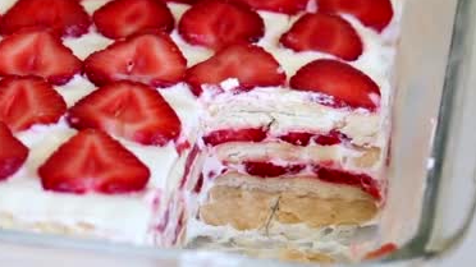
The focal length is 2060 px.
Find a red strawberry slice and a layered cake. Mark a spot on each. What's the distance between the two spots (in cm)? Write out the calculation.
Red strawberry slice: at (127, 114), depth ~ 68.7 cm
Layered cake: at (123, 105), depth ~ 69.0 cm
Gap in the image plane ~ 0.3 cm
Depth gap = 69.0 - 68.7 = 0.3 cm
Distance = sqrt(gap in the image plane**2 + depth gap**2) = sqrt(0.3**2 + 0.3**2) = 0.4 cm
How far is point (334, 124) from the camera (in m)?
0.718
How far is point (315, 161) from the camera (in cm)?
73.0
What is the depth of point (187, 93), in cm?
71.2
